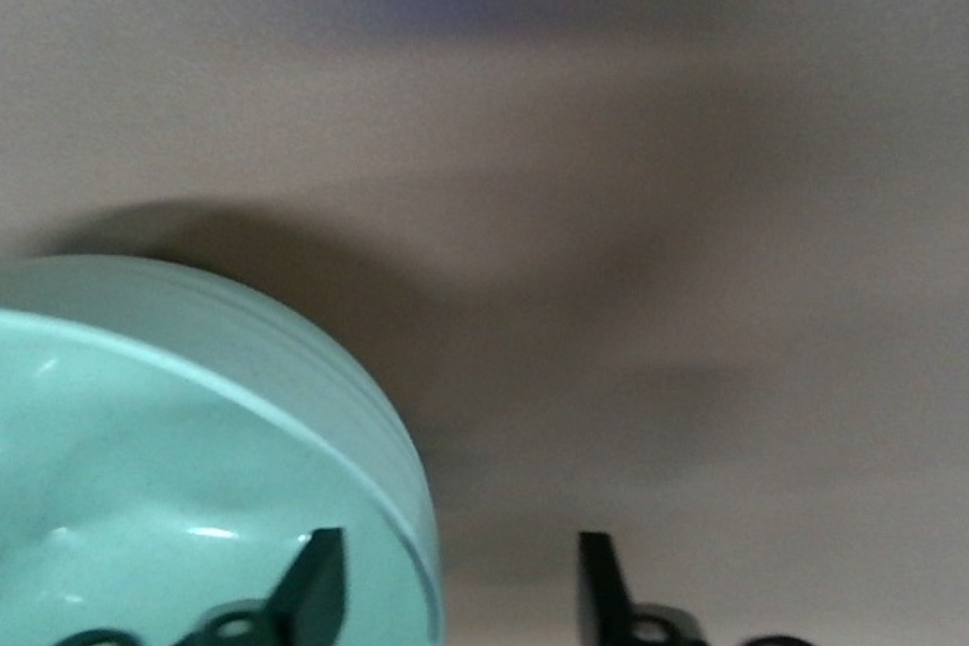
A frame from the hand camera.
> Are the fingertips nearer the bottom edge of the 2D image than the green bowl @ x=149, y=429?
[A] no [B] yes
[B]
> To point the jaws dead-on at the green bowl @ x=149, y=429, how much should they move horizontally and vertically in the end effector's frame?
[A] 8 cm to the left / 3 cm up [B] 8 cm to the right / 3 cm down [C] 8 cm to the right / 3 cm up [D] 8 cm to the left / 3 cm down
[A]
